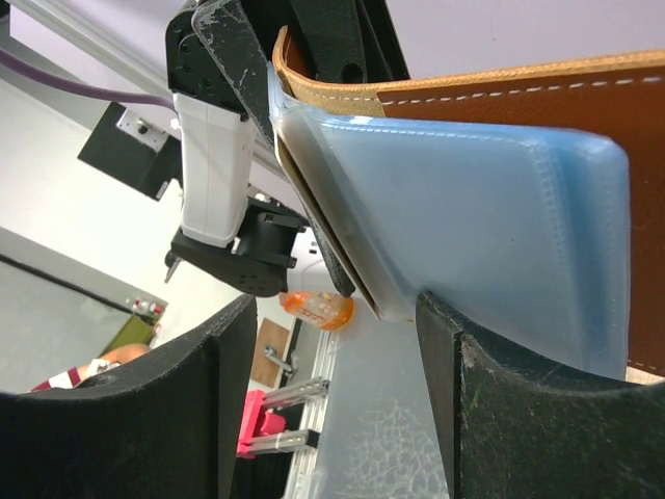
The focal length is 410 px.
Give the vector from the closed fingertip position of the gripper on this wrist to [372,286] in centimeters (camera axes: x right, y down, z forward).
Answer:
(1.4, -0.4, 0.6)

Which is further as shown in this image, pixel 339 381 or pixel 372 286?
pixel 339 381

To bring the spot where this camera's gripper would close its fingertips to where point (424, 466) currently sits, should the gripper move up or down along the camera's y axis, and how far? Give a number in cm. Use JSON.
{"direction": "down", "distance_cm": 27.6}

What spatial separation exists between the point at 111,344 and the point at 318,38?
276.1cm

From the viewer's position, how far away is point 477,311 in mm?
132

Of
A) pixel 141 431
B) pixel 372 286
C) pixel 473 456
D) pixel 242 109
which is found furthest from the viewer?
pixel 242 109

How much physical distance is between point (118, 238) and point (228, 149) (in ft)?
8.552

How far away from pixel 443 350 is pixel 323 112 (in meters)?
0.074

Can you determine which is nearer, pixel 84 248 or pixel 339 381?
pixel 339 381

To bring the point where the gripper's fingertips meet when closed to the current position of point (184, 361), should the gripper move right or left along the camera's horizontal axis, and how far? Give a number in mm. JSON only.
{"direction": "left", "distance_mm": 31}

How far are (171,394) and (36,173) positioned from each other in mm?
3023

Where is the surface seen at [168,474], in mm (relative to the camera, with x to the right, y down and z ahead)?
(-31, 40, 74)

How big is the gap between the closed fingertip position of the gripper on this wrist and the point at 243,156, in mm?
225

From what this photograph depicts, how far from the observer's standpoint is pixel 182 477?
0.080 metres

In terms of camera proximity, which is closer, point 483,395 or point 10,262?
point 483,395

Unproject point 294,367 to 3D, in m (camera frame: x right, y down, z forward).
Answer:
(-0.322, 0.808, 2.934)

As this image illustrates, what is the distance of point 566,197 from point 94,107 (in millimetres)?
3299

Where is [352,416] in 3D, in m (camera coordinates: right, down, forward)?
(0.025, 0.296, 0.748)

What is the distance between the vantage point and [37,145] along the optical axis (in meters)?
2.492

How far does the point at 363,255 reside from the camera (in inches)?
5.72

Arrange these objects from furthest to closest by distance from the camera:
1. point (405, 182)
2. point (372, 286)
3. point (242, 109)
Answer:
point (242, 109) > point (372, 286) > point (405, 182)

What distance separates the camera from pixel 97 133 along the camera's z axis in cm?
104.9

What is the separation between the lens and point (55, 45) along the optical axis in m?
0.740

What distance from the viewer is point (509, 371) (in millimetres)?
76

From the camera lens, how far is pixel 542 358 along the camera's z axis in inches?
3.37

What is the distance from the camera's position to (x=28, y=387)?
7.327 feet

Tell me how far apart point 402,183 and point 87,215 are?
9.477 feet
